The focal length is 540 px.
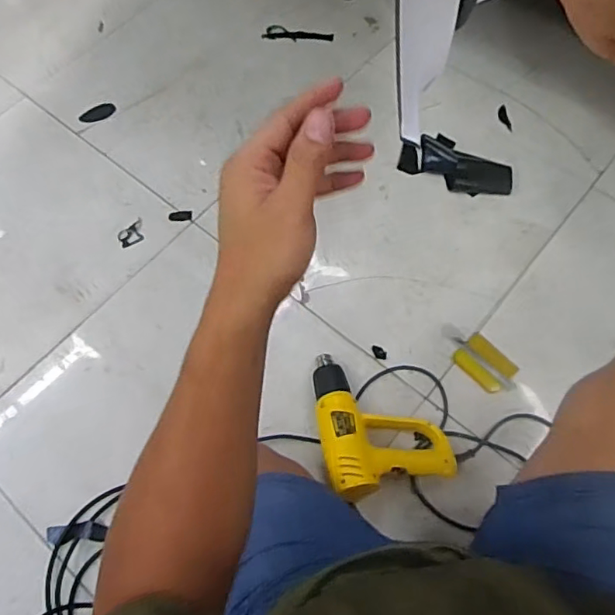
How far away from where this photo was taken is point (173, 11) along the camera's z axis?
1.46m

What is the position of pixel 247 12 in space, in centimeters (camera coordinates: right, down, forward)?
(-16.0, -78.2, 144.2)

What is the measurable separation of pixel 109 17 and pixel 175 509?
1.54 m

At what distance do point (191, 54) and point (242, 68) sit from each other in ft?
0.46

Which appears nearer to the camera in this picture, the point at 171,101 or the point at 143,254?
the point at 143,254

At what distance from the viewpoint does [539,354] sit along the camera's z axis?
3.327ft

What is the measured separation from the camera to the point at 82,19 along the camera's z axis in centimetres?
148.9

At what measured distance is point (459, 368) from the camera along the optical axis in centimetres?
99.7

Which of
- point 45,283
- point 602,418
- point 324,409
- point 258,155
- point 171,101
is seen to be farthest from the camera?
point 171,101

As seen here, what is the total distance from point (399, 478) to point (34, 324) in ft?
2.55

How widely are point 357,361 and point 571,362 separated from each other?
0.40 metres

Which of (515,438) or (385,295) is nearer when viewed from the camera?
(515,438)

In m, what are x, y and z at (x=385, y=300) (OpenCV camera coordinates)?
(0.154, -0.014, 1.068)

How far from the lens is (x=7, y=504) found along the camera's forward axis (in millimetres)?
961

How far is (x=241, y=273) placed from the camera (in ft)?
1.06

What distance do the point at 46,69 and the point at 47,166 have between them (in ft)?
1.11

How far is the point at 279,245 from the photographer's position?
12.38 inches

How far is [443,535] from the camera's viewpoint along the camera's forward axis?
2.864 ft

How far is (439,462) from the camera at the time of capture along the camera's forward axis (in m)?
0.87

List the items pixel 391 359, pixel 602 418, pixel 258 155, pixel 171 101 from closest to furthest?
pixel 258 155, pixel 602 418, pixel 391 359, pixel 171 101

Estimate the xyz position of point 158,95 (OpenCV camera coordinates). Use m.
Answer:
(-0.371, -0.527, 1.352)

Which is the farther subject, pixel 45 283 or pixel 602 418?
pixel 45 283

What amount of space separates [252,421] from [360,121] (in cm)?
21.3
